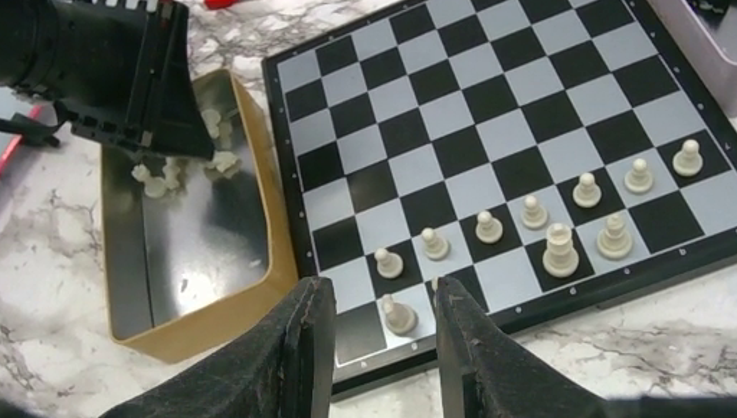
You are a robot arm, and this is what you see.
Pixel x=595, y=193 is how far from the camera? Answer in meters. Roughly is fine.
0.36 m

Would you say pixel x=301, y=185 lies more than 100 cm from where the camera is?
nope

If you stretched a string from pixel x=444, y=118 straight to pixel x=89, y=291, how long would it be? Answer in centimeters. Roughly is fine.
30 cm

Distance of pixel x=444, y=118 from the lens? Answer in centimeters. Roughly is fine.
43 cm

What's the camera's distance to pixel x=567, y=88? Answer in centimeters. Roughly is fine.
40 cm

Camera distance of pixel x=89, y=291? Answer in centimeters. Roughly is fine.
48 cm

